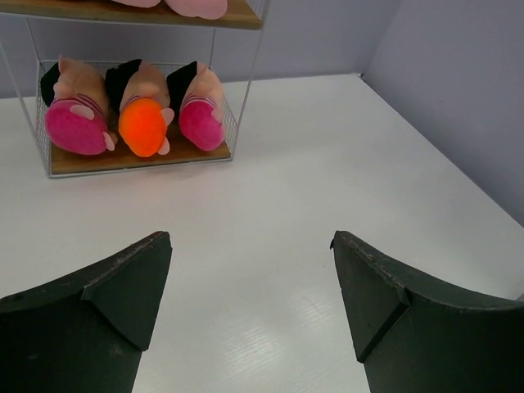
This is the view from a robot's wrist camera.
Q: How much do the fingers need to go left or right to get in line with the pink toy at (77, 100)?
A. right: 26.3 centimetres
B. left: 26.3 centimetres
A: B. left: 26.3 centimetres
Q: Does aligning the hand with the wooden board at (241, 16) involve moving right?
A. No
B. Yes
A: A. No
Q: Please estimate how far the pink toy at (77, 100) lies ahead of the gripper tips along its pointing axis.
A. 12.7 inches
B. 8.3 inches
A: A. 12.7 inches
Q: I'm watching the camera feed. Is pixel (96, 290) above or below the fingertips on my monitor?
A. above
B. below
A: B. below
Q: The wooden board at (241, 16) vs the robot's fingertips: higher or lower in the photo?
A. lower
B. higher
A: B. higher
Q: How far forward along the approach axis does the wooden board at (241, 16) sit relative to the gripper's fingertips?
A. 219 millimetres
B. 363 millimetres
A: B. 363 millimetres
